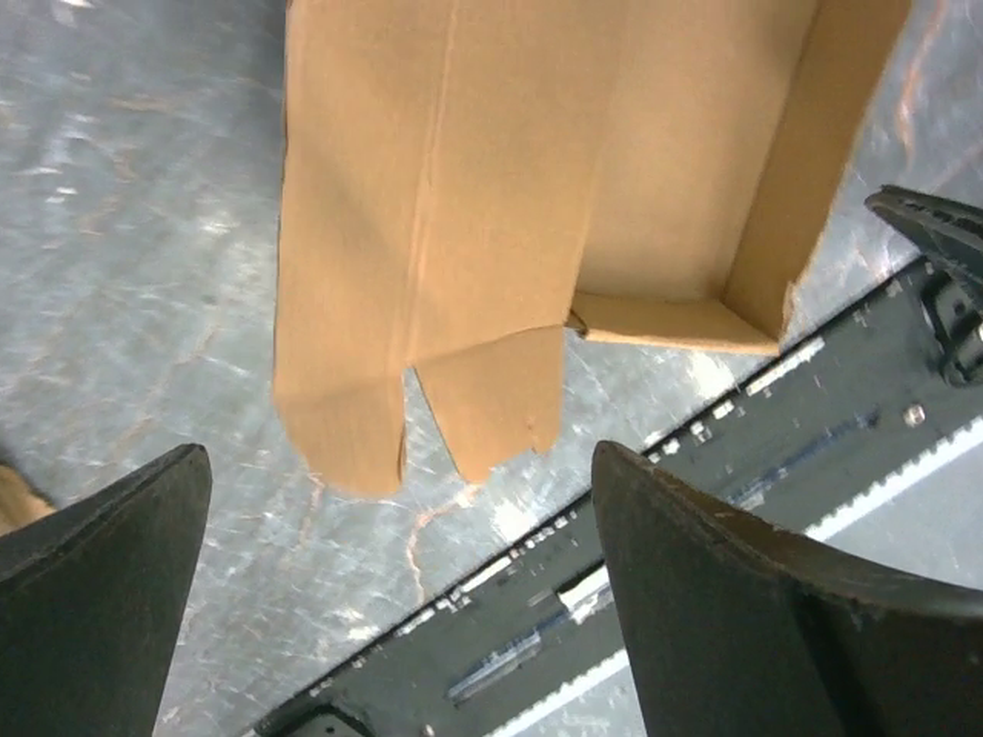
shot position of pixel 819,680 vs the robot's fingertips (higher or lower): Lower
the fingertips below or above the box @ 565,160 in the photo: Below
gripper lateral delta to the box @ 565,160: Right: 5.2 centimetres
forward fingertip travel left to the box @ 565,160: 10.1 centimetres
